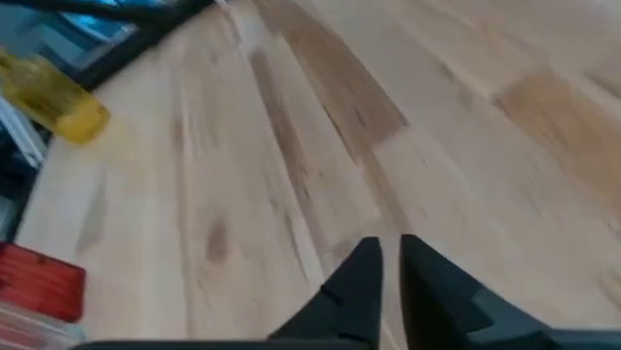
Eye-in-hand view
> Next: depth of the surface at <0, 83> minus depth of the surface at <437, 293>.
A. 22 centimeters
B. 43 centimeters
B
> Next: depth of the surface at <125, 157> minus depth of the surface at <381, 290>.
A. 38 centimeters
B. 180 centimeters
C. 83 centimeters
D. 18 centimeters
A
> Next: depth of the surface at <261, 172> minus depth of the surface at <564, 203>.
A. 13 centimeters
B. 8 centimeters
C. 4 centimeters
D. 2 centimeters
A
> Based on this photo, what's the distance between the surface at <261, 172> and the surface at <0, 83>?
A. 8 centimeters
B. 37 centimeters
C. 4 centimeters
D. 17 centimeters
B
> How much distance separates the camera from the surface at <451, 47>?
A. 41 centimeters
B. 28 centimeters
B
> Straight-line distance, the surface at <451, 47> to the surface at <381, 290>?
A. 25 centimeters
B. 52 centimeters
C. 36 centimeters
A
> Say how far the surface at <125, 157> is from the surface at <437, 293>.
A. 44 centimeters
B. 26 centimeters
A
